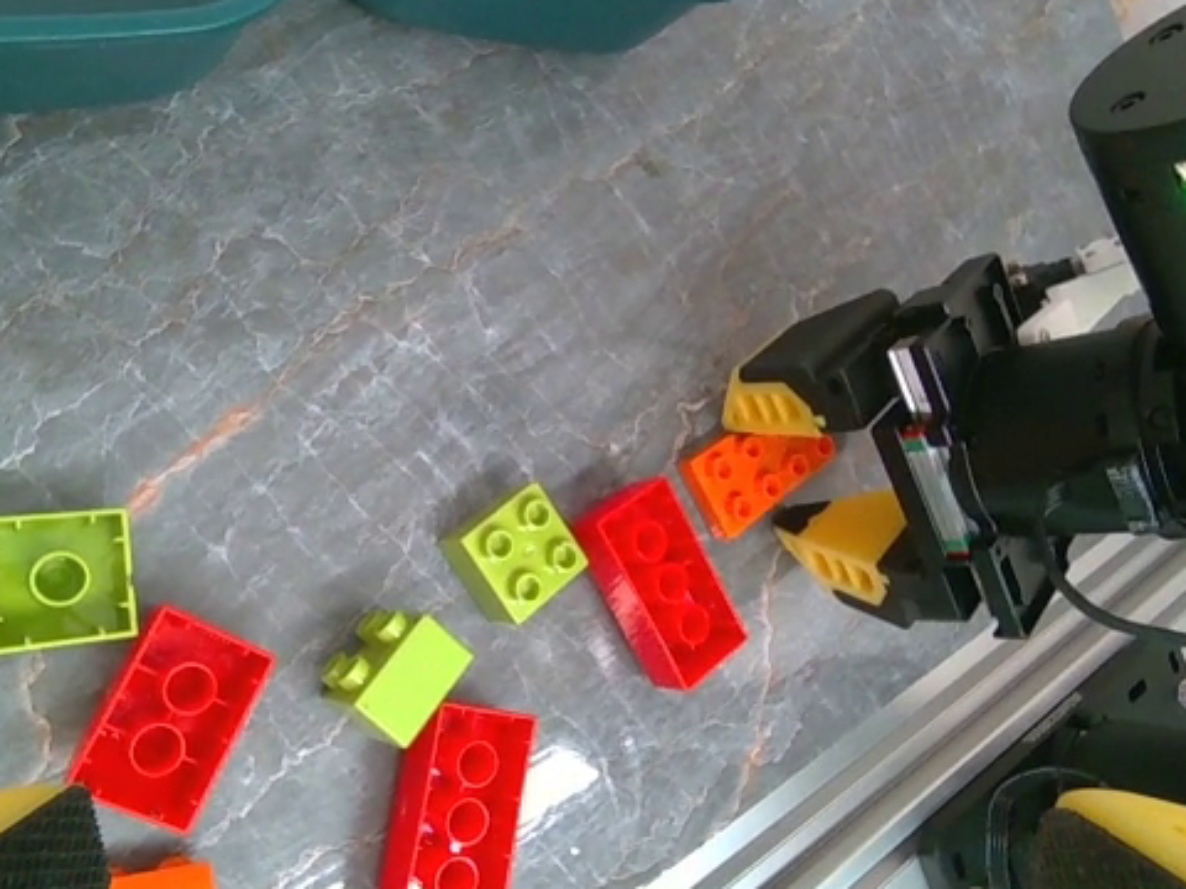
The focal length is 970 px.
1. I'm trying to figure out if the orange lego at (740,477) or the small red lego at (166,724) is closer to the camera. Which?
The small red lego sits closer.
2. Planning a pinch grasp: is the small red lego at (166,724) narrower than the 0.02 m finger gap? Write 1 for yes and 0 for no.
0
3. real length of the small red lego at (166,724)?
around 0.047 m
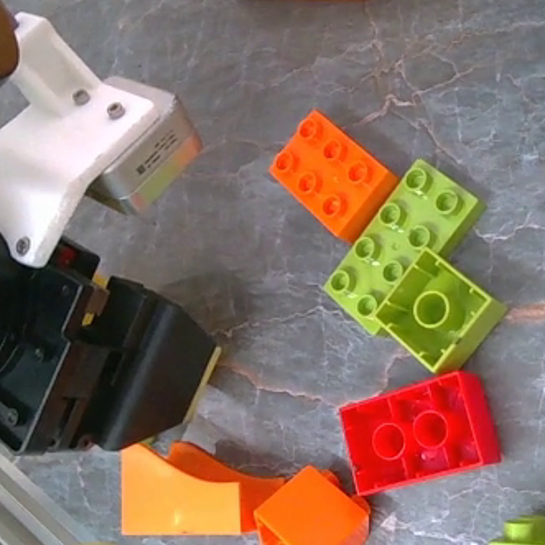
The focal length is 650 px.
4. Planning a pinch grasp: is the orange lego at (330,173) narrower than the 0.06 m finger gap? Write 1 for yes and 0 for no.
1
